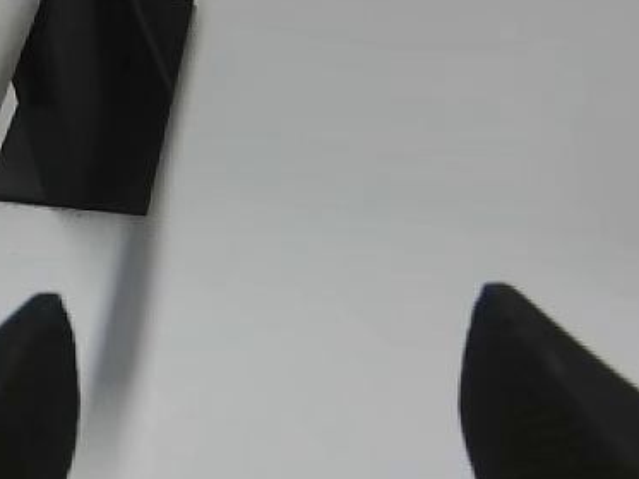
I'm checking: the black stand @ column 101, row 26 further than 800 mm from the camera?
No.
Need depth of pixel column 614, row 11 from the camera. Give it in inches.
Roughly 20.7 in from the viewpoint.
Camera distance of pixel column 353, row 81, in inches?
18.7 in.
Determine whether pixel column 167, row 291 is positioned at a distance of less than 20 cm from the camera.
No.
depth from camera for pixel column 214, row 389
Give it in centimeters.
It's roughly 37.4 cm from the lens.
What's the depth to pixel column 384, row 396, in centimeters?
Looks like 38.1 cm.
